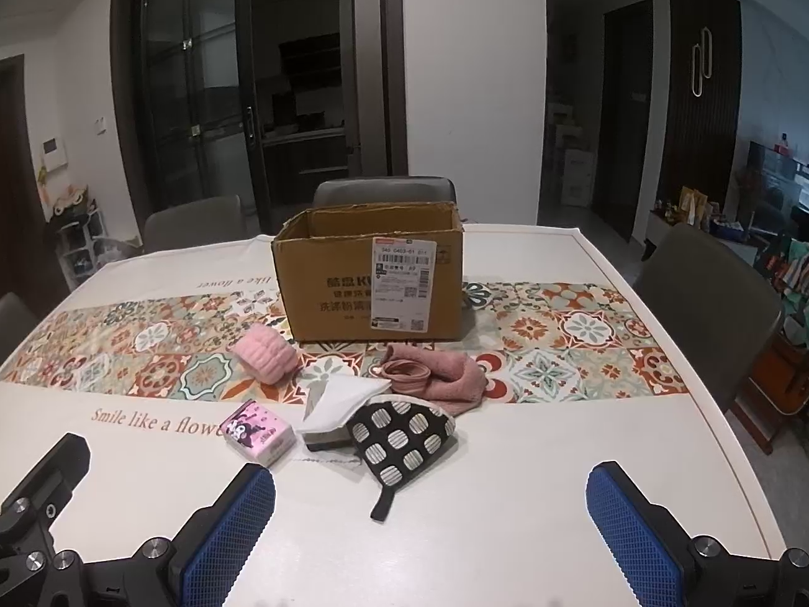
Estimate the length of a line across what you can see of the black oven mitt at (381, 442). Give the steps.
Physical size ≈ 8.1 cm
Endpoints: (351, 417), (419, 473)
Apparent size = √((419 − 351)² + (473 − 417)²) = 88 px
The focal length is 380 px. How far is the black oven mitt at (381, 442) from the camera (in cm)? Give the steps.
Depth = focal length × physical size / apparent size = 380 × 8.1 / 88 = 35.0 cm
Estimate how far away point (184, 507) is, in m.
0.31
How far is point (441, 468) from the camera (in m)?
0.35
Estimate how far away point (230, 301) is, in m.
0.63
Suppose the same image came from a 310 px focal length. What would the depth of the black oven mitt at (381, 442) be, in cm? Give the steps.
Depth = focal length × physical size / apparent size = 310 × 8.1 / 88 = 28.5 cm
